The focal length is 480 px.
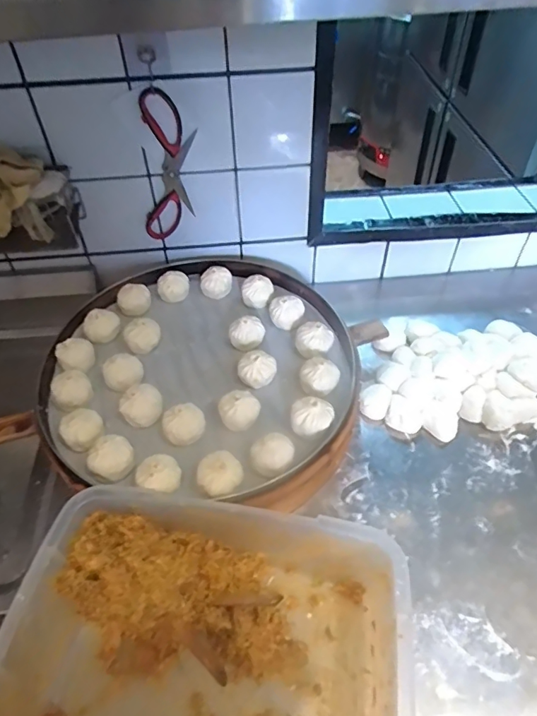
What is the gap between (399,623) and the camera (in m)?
0.473

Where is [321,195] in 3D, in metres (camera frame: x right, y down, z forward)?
(0.099, -0.306, 0.893)

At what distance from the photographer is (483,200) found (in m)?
1.017

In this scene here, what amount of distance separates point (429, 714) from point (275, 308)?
585mm

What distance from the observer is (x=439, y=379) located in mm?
813

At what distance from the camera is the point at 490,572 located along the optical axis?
636mm

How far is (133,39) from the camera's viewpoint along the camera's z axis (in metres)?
0.665

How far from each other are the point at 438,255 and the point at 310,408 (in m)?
0.542

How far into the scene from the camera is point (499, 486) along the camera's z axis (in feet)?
2.339

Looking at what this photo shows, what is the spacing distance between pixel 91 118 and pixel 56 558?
63.8cm

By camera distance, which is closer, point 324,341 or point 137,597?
point 137,597

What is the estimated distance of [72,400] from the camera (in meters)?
0.721

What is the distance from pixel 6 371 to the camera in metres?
1.030

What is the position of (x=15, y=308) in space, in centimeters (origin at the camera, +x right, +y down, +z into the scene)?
(-51.4, -10.1, 96.6)

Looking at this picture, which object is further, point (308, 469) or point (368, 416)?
point (368, 416)

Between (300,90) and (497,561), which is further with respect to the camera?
(300,90)

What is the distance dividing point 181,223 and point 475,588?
755mm

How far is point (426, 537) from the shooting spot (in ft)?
2.192

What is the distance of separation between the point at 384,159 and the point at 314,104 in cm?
203.9

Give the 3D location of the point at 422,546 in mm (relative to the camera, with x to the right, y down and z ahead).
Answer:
(213, 262, 659)

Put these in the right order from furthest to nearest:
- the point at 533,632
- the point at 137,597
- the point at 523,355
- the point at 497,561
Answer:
1. the point at 523,355
2. the point at 497,561
3. the point at 533,632
4. the point at 137,597

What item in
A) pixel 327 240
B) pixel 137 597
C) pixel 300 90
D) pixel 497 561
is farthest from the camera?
pixel 327 240

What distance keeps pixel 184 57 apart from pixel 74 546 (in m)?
0.678
